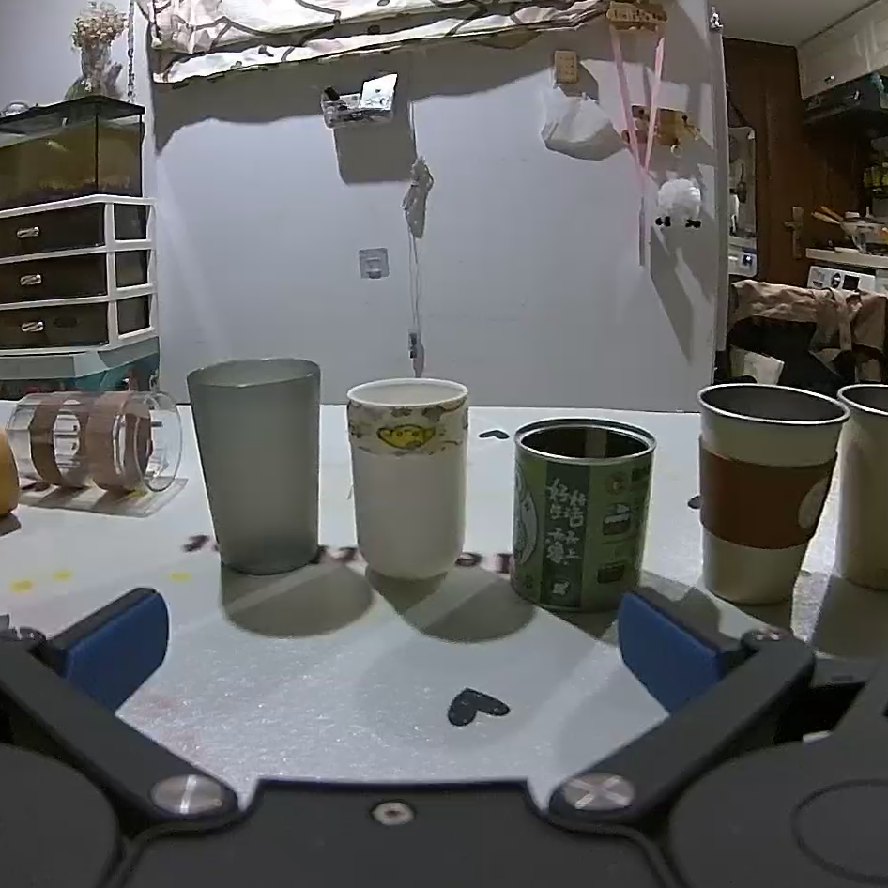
**Question:** Camera directions only: what left/right, up/down and forward/back move takes the grey tumbler near 255,410 to the green tin near 579,470?
(A) 157 mm to the right, 28 mm up and 41 mm back
(B) 157 mm to the right, 28 mm down and 41 mm back
(C) 157 mm to the left, 28 mm up and 41 mm back
(D) 157 mm to the left, 28 mm down and 41 mm back
**Answer:** B

**Question:** Considering the location of the white cup near 407,427, what displacement along the camera's left/right, up/down and forward/back would the grey tumbler near 255,410 need to reach it?
(A) 78 mm to the right, 8 mm down and 17 mm back
(B) 78 mm to the left, 8 mm down and 17 mm back
**Answer:** A

**Question:** Is the grey tumbler narrow enough to fit between gripper fingers that open to 43 mm?
(A) No
(B) Yes
**Answer:** A

**Question:** At a 100 mm opening, is the green tin near 579,470 too wide for the gripper fingers?
(A) No
(B) Yes
**Answer:** A

**Question:** Would a 33 mm gap between the fingers be too small for the white cup?
(A) No
(B) Yes
**Answer:** B

